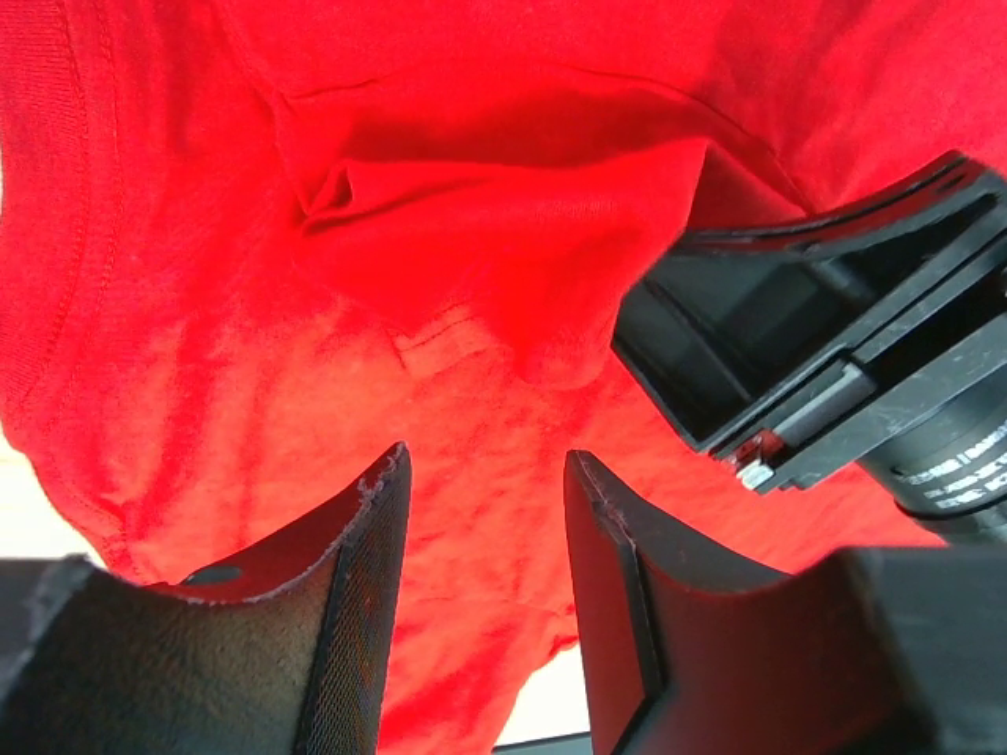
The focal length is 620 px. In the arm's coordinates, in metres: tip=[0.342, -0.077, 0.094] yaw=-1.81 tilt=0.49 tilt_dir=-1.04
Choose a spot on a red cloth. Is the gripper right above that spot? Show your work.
Red cloth: pixel (312, 232)
Going straight down, the gripper lands at: (415, 332)
Gap right in the picture: about -0.028 m
Gap up in the picture: about 0.036 m
Picture right, in the arm's axes = (cos(yaw), sin(yaw)) = (cos(-1.81), sin(-1.81)) = (-0.237, -0.972)
Picture up, in the arm's axes = (-sin(yaw), cos(yaw)) = (0.972, -0.237)
Move = gap right * picture right + gap up * picture up = -0.028 * (-0.237, -0.972) + 0.036 * (0.972, -0.237) = (0.042, 0.019) m
Goal = tip + move = (0.342, -0.077) + (0.042, 0.019) = (0.384, -0.058) m
Distance to move = sqrt(0.042^2 + 0.019^2) = 0.046 m
Lined up (within 0.02 m)? 0.046 >= 0.02, so no
